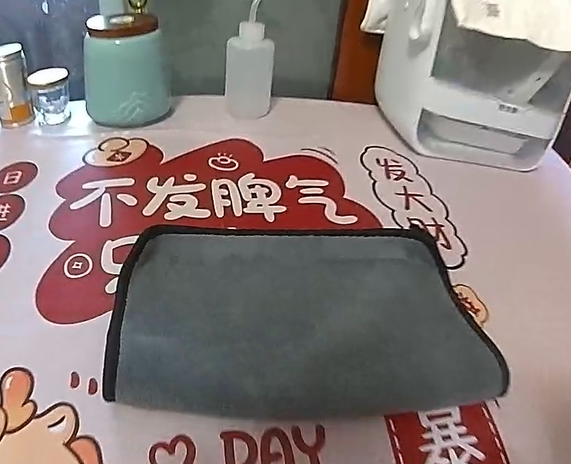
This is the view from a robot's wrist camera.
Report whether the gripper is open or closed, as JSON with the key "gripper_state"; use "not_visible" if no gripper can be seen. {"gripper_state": "not_visible"}
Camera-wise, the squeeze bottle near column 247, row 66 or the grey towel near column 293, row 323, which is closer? The grey towel
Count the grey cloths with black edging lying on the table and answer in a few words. One grey cloth
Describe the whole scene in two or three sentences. A grey cloth with black edging lies on a table covered by a pale pink tablecloth printed with red shapes, Chinese characters and cartoon drawings. Along the back are small containers, a green canister with a wooden-looking lid and a translucent squeeze bottle. A white appliance stands at the back right, with a pale cloth hanging over its top.
